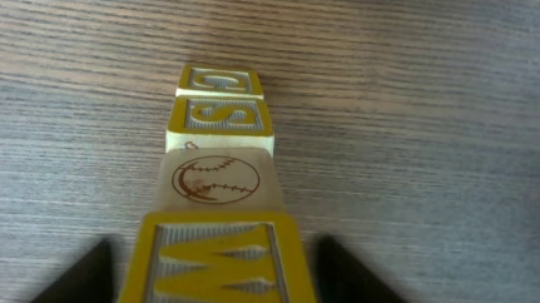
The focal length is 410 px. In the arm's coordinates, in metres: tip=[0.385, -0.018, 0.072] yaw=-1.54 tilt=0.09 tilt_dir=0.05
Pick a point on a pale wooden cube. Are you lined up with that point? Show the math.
Pale wooden cube: at (213, 178)
Spot straight below the gripper: (219, 118)
Gap right in the picture ≈ 0.000 m
Gap up in the picture ≈ 0.017 m (measured parallel to the ground, though from here the point appears below the landing spot)
Picture right, in the arm's axes = (cos(yaw), sin(yaw)) = (cos(-1.54), sin(-1.54)) = (0.031, -1.000)
Picture up, in the arm's axes = (-sin(yaw), cos(yaw)) = (1.000, 0.031)
Move = gap right × picture right + gap up × picture up = 0.000 × (0.031, -1.000) + 0.017 × (1.000, 0.031) = (0.017, 0.001) m
Target = tip + move = (0.385, -0.018) + (0.017, 0.001) = (0.402, -0.017) m
Length of the move = √(0.017² + 0.001²) = 0.017 m
Lined up (within 0.02 m)? 0.017 < 0.02, so yes
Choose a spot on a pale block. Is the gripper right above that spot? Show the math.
Pale block: at (208, 82)
Spot straight below the gripper: (219, 118)
Gap right in the picture ≈ -0.003 m
Gap up in the picture ≈ 0.022 m
Picture right, in the arm's axes = (cos(yaw), sin(yaw)) = (cos(-1.54), sin(-1.54)) = (0.031, -1.000)
Picture up, in the arm's axes = (-sin(yaw), cos(yaw)) = (1.000, 0.031)
Move = gap right × picture right + gap up × picture up = -0.003 × (0.031, -1.000) + 0.022 × (1.000, 0.031) = (0.022, 0.004) m
Target = tip + move = (0.385, -0.018) + (0.022, 0.004) = (0.407, -0.014) m
Length of the move = √(0.022² + 0.004²) = 0.022 m
Lined up (within 0.02 m)? 0.022 ≥ 0.02, so no
